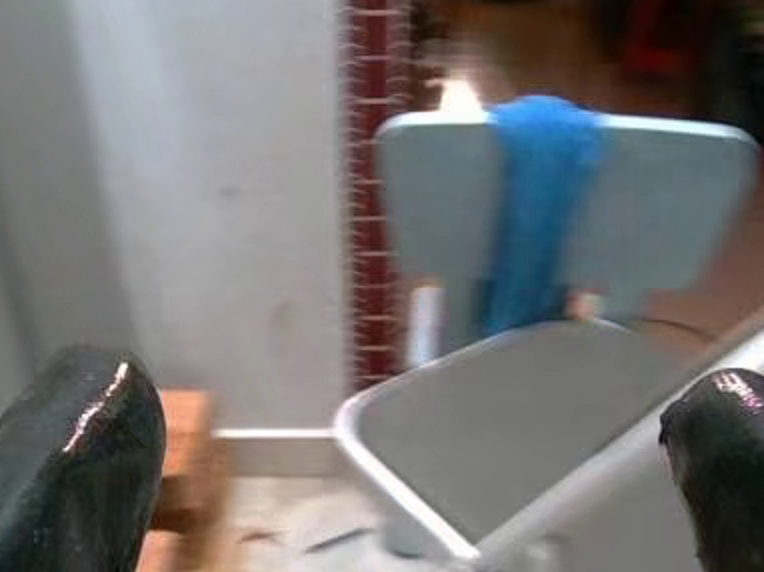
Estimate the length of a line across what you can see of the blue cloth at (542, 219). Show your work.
Physical size: about 23.7 cm
Edge pixels: (538, 321), (549, 97)
Size in pixels = sqrt((549 - 538)^2 + (321 - 97)^2) = 224 px
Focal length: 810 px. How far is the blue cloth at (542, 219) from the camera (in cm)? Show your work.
Depth = focal length * physical size / size in pixels = 810 * 23.7 / 224 = 85.7 cm
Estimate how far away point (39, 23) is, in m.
0.906
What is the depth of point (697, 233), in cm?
86.6
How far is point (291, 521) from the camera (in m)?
1.226
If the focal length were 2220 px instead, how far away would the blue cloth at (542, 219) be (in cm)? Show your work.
Depth = focal length * physical size / size in pixels = 2220 * 23.7 / 224 = 234.9 cm
